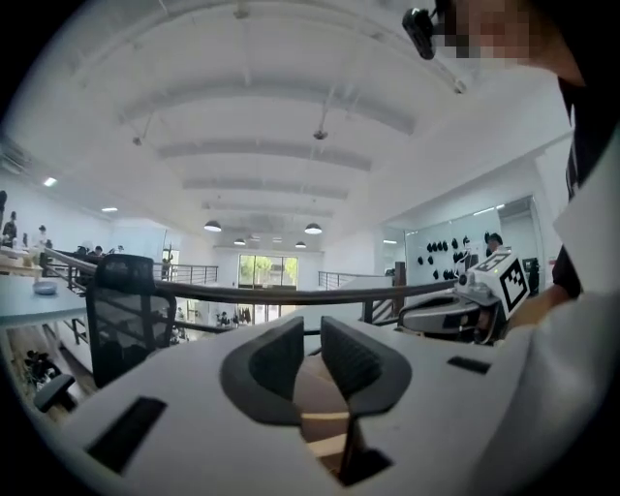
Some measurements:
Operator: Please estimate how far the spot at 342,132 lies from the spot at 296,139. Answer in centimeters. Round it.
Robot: ~94 centimeters.
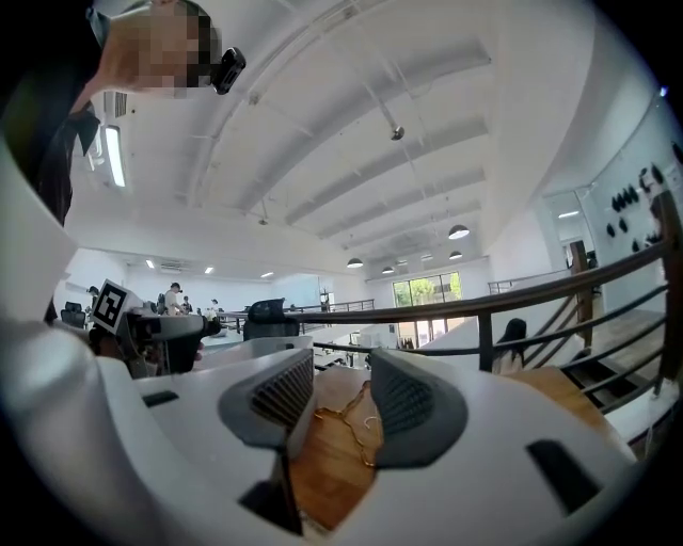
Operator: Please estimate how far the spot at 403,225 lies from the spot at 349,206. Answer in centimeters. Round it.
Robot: ~210 centimeters.
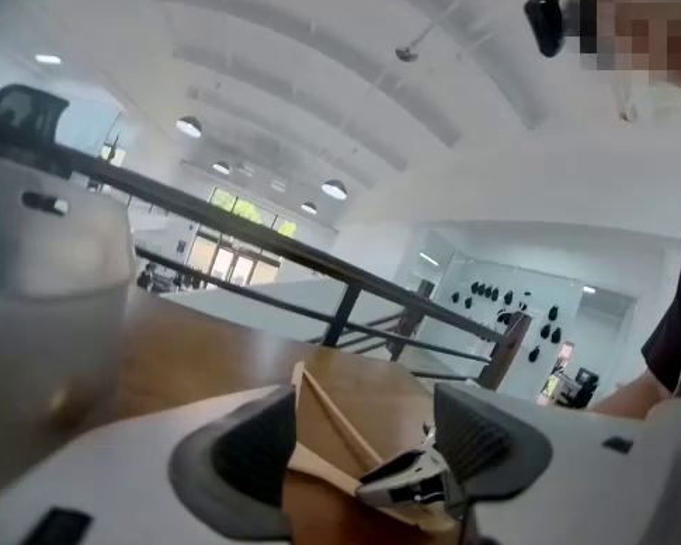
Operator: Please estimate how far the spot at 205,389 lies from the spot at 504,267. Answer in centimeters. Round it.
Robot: ~456 centimeters.
